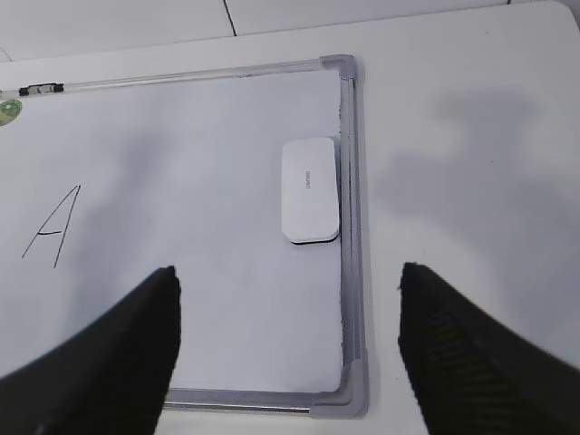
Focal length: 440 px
Q: In order to align with the white eraser at column 311, row 219, should the arm translate left or right?
A) right
B) left
A: A
Q: What's the forward offset of the white eraser at column 311, row 219 from the fingertips along the tool axis?
A) 31.6 centimeters
B) 53.6 centimeters
C) 11.0 centimeters
D) 18.6 centimeters
A: A
